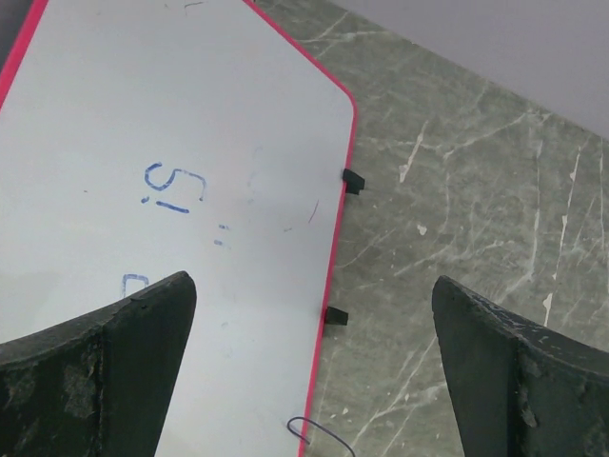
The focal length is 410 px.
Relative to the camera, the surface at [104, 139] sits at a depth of 27 cm.
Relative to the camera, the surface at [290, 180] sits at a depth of 39 cm.
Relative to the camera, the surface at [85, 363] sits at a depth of 8 cm.
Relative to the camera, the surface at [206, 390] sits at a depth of 31 cm.
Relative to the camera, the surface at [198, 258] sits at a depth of 32 cm.
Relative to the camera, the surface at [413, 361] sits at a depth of 43 cm.
